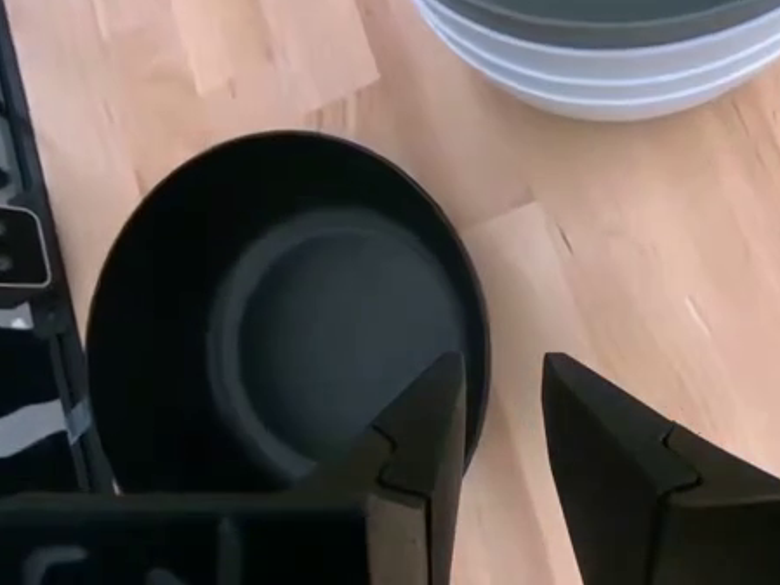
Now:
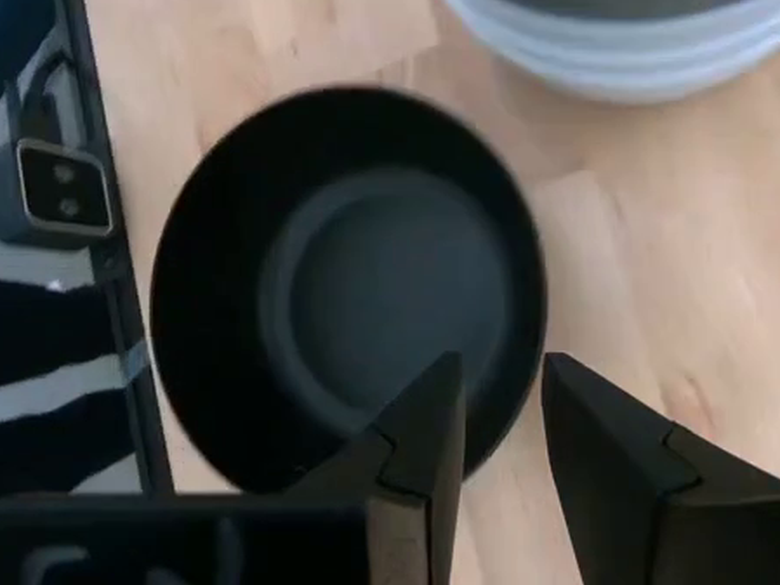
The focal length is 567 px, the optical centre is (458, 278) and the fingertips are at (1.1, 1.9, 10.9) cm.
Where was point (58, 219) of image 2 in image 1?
out of view
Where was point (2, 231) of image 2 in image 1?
out of view
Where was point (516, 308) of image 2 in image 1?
[466, 341]
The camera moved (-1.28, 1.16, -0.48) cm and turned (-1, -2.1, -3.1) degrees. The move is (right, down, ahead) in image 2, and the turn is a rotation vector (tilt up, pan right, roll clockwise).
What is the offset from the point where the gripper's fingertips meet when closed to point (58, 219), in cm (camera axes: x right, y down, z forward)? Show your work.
In image 1: out of view, so can't triangulate
Depth ≈ 26.7 cm
Right of the camera ≈ -19.1 cm
Down from the camera ≈ -2.8 cm
Offset = (right, down, depth) - fingertips = (-19.1, -2.8, 26.7) - (1.1, 1.9, 10.9) = (-20.2, -4.7, 15.8) cm
Between the fingers? no
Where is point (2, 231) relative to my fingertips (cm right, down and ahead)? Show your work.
In image 1: out of view, so can't triangulate
Depth ≈ 25.6 cm
Right of the camera ≈ -20.9 cm
Down from the camera ≈ -2.2 cm
Offset = (right, down, depth) - fingertips = (-20.9, -2.2, 25.6) - (1.1, 1.9, 10.9) = (-22.0, -4.1, 14.7) cm
Between the fingers? no
